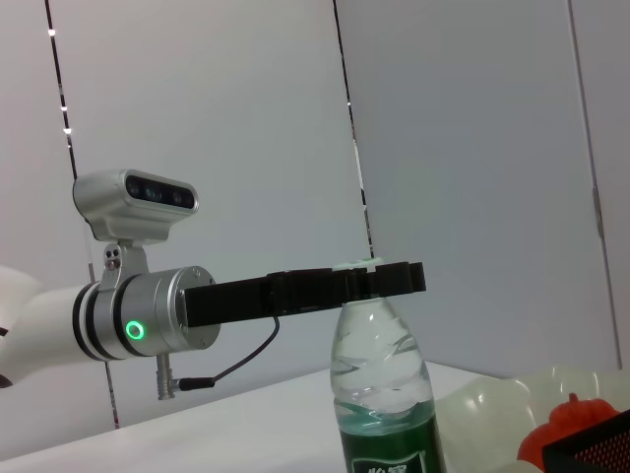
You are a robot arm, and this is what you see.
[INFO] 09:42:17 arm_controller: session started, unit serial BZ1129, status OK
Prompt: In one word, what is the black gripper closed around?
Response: Bottle

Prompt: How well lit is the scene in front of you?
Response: Fairly bright and even

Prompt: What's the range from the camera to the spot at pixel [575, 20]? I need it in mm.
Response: ~566 millimeters

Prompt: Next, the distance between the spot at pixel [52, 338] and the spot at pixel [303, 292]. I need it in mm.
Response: ~182 millimeters

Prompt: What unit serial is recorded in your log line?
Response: The unit serial recorded is BZ1129.

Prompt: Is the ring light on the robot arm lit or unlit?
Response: Lit, glowing green

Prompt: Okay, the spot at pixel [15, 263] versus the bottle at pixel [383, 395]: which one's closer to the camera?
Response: the bottle at pixel [383, 395]

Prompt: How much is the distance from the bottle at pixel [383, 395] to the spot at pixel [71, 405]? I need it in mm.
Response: ~566 millimeters

